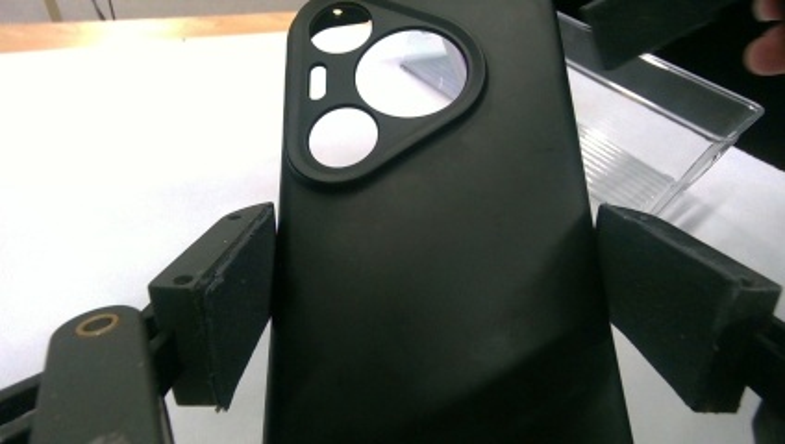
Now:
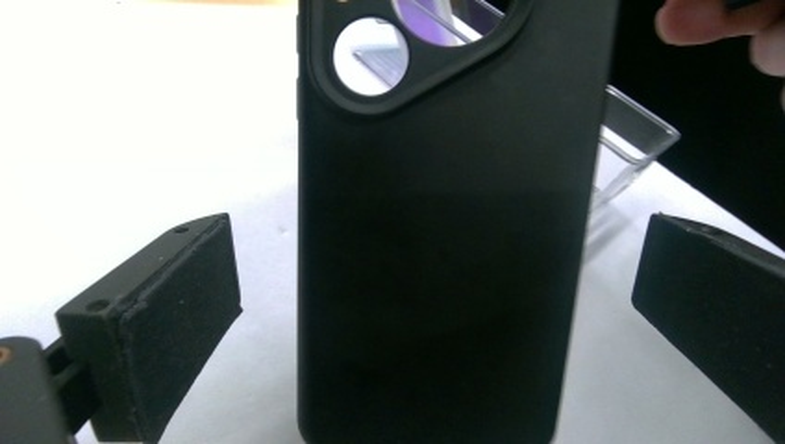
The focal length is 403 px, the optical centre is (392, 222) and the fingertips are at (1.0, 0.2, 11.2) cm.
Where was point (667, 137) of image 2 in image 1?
[749, 113]
